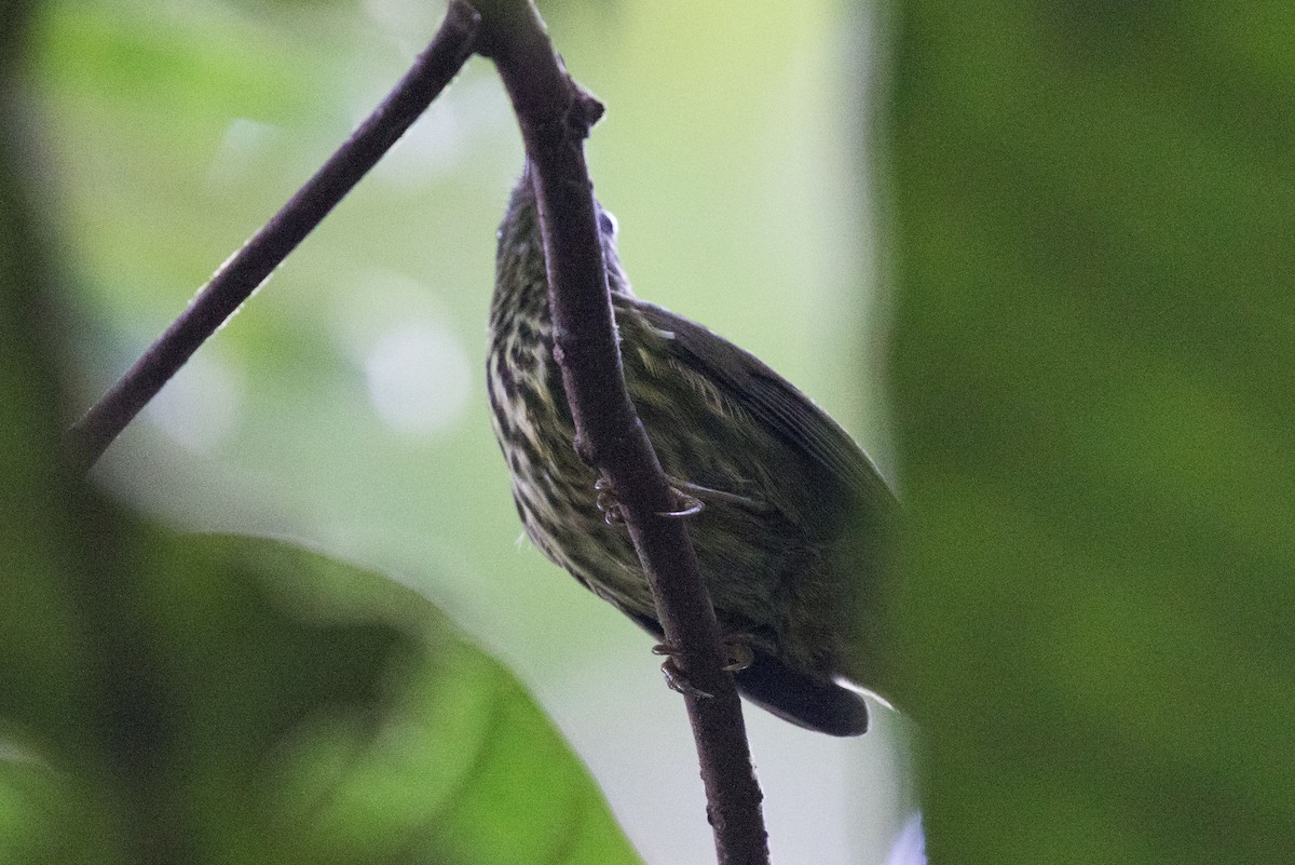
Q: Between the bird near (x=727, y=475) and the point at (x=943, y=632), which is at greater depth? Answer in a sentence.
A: Between the bird near (x=727, y=475) and the point at (x=943, y=632), the more distant from the lens is the bird near (x=727, y=475).
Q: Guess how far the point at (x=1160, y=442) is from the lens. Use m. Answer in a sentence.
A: From the viewpoint of this photo, the point at (x=1160, y=442) is 0.130 meters away.
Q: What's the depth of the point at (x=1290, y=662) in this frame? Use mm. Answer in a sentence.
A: The depth of the point at (x=1290, y=662) is 130 millimeters.
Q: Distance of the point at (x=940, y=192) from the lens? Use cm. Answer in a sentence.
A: The point at (x=940, y=192) has a depth from the camera of 12.8 centimeters.
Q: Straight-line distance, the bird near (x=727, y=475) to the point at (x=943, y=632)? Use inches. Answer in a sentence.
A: The bird near (x=727, y=475) and the point at (x=943, y=632) sit about 6.3 inches from each other.
